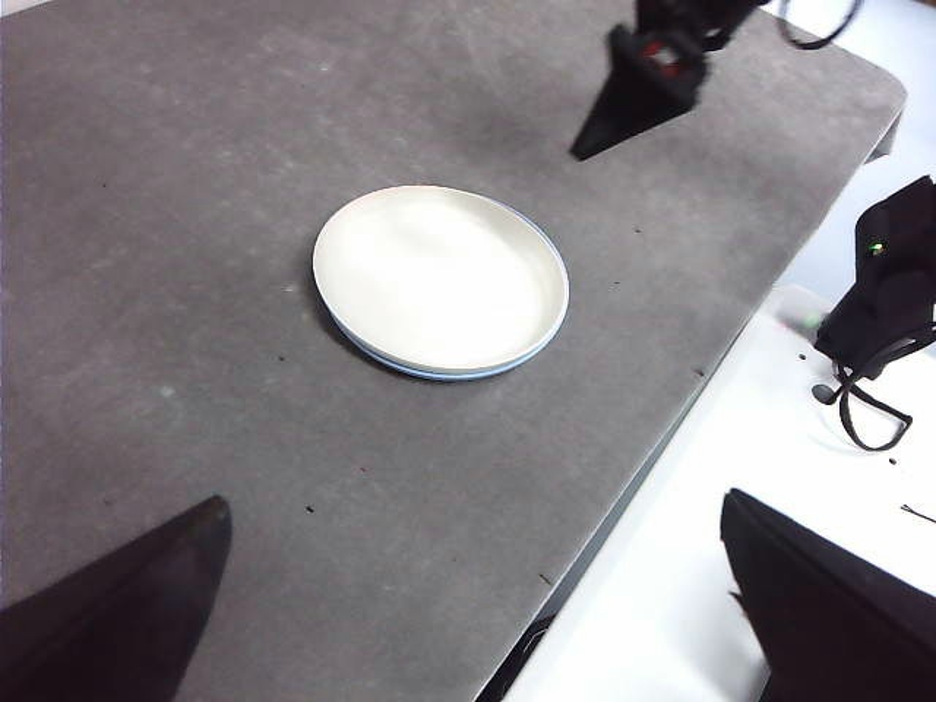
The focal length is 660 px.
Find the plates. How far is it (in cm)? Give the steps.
Location: (440, 280)
Opposite edges: (315, 283), (568, 283)
Apparent size = 568 - 315 = 253 px
Actual size ≈ 20.0 cm
Distance from the camera = focal length × actual size / apparent size = 660 × 20.0 / 253 = 52.2 cm
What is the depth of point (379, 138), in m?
0.658
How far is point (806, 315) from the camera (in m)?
0.587
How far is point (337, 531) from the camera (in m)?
0.425
